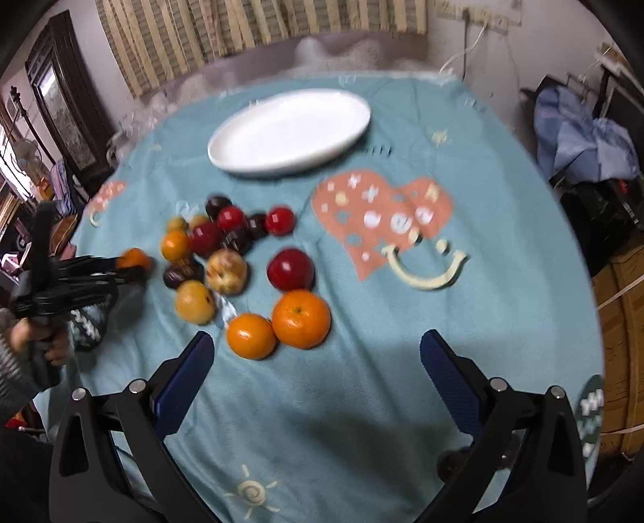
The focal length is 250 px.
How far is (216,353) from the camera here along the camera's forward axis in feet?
0.644

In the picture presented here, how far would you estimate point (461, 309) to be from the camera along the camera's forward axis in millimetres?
175

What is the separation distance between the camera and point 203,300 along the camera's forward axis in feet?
0.665

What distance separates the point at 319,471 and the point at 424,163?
1.076 ft

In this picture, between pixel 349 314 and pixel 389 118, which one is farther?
pixel 389 118

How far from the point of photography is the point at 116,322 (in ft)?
0.743

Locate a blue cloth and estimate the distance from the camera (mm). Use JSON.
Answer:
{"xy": [362, 422], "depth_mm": 148}

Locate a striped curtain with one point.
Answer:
(257, 28)

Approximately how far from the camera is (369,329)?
18.4 cm

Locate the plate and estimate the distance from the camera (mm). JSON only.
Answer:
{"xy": [290, 131], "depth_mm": 361}

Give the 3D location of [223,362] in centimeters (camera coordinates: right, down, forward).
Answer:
(-8.3, 8.6, 19.1)

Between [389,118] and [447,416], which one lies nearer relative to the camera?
[447,416]

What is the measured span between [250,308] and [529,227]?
300 millimetres

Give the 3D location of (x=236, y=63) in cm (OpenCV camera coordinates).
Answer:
(-38.1, -91.9, 81.4)

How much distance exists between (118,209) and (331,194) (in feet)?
1.366

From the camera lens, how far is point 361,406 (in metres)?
0.154

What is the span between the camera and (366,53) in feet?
2.447

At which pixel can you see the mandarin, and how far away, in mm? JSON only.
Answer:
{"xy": [134, 257], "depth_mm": 237}

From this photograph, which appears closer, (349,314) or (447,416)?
(447,416)

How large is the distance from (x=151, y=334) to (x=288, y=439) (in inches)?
6.96

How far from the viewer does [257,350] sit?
0.171 meters
